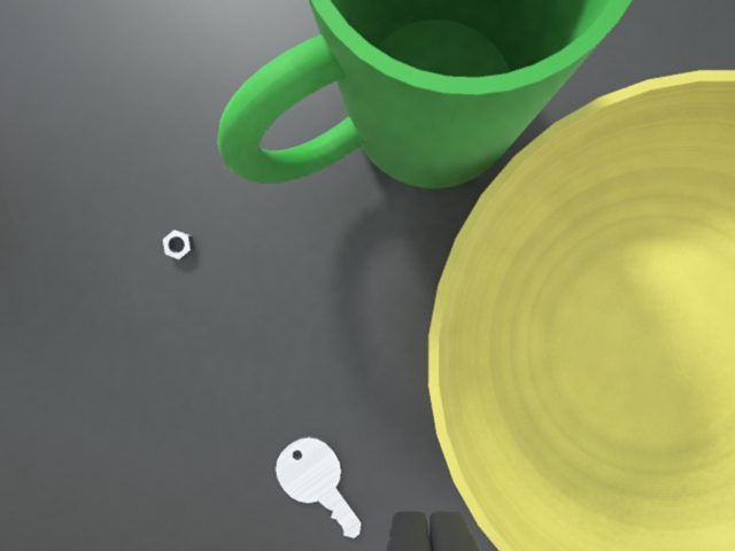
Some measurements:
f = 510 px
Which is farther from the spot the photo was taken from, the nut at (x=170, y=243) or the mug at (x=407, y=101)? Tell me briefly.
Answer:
The nut is the more distant one.
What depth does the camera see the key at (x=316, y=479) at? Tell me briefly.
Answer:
19.5 centimeters, roughly.
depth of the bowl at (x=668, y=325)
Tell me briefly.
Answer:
The depth is 18.4 centimeters.
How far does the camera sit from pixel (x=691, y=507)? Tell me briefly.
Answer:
Roughly 17.8 centimeters.
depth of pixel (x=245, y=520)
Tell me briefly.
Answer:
Somewhere near 20.0 centimeters.
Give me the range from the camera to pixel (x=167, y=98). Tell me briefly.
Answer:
Roughly 20.0 centimeters.
